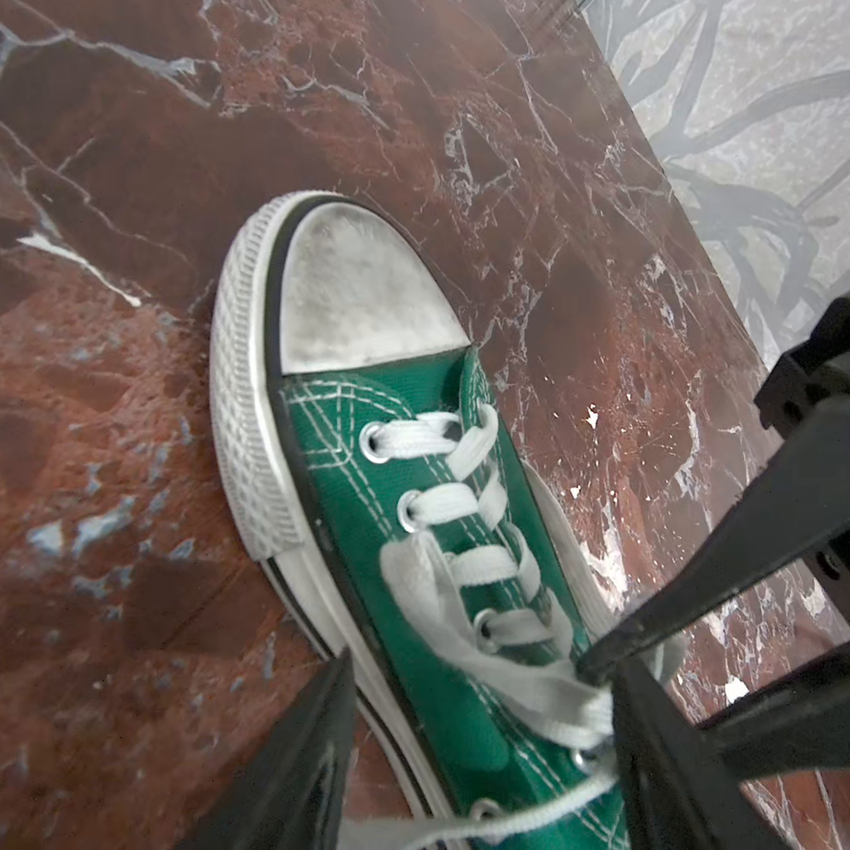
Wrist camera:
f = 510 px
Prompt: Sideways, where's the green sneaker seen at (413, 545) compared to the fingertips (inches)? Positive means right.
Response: -0.5

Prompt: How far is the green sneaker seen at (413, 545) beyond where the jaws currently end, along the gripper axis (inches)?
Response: 0.8

